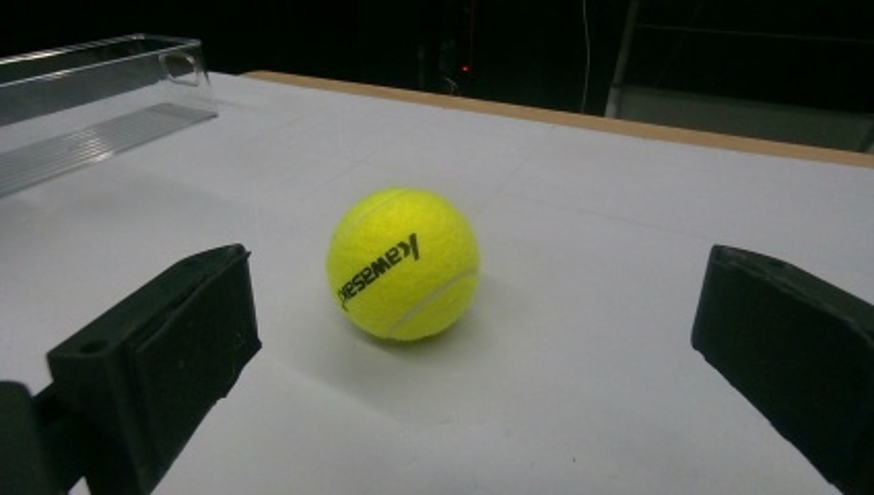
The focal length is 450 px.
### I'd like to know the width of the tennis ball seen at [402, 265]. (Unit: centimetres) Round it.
6 centimeters.

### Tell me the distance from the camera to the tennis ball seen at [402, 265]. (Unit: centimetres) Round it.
17 centimeters.

